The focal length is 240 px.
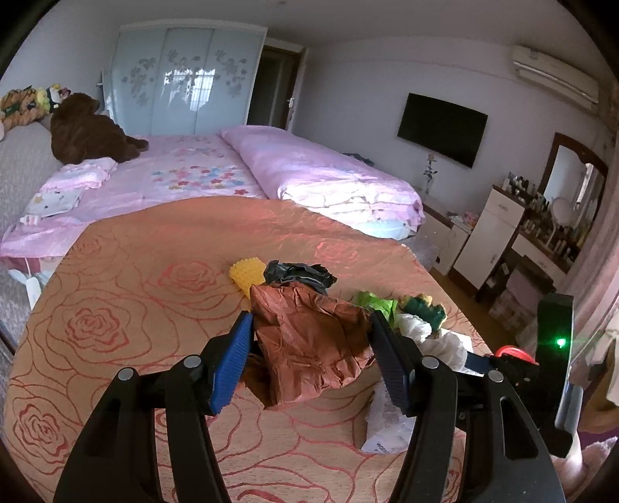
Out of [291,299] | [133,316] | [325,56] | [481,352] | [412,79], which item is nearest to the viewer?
[291,299]

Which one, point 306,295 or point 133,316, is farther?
point 133,316

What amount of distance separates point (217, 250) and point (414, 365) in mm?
297

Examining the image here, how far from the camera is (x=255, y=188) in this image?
3.016 ft

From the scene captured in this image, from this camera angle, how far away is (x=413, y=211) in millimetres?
1169

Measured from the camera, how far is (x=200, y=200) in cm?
45.8

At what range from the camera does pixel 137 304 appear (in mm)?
200

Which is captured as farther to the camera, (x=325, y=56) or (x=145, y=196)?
(x=325, y=56)

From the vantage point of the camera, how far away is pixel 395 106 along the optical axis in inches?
83.78

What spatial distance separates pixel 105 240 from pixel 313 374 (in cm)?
34.9

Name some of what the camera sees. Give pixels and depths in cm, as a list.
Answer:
- crumpled rust-brown paper bag (309, 348): 10.9 cm
- orange rose-patterned tabletop (135, 309): 19.5 cm

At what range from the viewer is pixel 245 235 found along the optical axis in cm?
36.5

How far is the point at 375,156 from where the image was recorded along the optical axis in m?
2.552

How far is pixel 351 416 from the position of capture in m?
0.170

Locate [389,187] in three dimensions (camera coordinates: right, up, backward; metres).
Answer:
(0.365, 0.324, -1.021)

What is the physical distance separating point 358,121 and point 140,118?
3026 mm

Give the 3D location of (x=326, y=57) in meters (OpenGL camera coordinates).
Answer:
(0.267, 3.201, -2.827)

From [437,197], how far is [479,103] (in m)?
1.035
